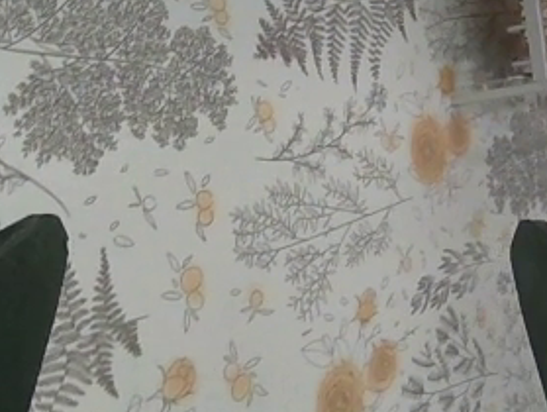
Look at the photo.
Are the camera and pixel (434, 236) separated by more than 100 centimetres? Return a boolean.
False
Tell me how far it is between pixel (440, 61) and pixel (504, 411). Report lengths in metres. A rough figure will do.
Around 0.26 metres.
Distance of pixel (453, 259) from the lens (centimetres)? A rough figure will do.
Around 52 centimetres.
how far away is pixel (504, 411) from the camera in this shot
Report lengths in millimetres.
Around 563 millimetres.
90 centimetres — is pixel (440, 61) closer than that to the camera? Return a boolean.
True
